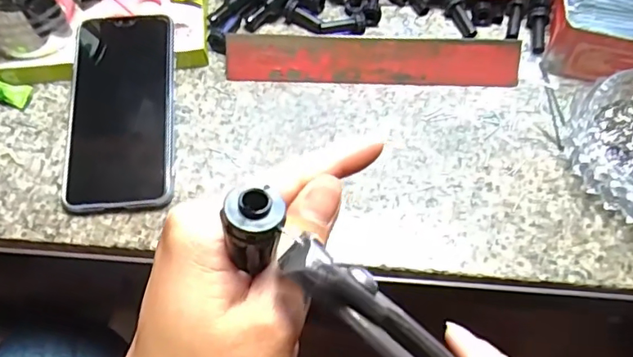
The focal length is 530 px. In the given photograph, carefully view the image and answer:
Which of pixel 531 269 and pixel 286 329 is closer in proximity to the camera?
pixel 286 329

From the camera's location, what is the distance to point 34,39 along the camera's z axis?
420 mm

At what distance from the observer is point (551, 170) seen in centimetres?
38.7

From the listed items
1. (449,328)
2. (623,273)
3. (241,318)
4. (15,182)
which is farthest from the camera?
(15,182)

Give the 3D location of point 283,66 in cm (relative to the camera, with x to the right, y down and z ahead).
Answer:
(-2.7, -9.0, 43.0)

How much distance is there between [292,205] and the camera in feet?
0.62

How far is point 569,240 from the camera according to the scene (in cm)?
35.7

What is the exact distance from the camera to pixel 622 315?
100.0 cm

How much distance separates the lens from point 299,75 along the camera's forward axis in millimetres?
432

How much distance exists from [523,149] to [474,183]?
4.9cm

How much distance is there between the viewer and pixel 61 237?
0.36 m

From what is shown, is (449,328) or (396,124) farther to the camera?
(396,124)

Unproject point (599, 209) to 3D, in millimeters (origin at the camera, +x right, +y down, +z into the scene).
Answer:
(196, 21, 371)

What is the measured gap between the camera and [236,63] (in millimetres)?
431

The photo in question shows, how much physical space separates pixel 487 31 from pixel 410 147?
144mm

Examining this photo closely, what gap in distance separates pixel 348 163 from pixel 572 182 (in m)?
0.25

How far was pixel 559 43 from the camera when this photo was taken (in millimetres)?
413

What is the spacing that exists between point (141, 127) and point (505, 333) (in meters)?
0.70

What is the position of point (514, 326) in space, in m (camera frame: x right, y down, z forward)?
(0.319, 0.237, 0.858)

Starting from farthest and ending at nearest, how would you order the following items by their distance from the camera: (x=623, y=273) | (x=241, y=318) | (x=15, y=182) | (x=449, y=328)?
1. (x=15, y=182)
2. (x=623, y=273)
3. (x=449, y=328)
4. (x=241, y=318)

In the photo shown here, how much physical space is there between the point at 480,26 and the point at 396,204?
193 millimetres

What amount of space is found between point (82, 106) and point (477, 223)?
0.30m

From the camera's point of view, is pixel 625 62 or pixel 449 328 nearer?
pixel 449 328
